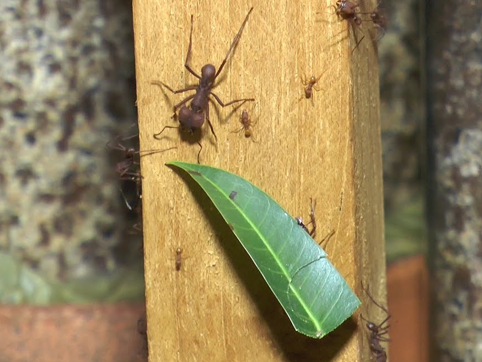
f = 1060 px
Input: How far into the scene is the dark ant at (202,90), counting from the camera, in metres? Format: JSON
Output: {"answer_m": 0.190}
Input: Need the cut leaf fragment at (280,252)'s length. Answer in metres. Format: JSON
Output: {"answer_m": 0.040}
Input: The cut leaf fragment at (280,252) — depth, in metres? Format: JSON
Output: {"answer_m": 0.184}
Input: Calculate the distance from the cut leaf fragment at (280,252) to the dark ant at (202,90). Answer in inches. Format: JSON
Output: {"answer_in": 1.3}
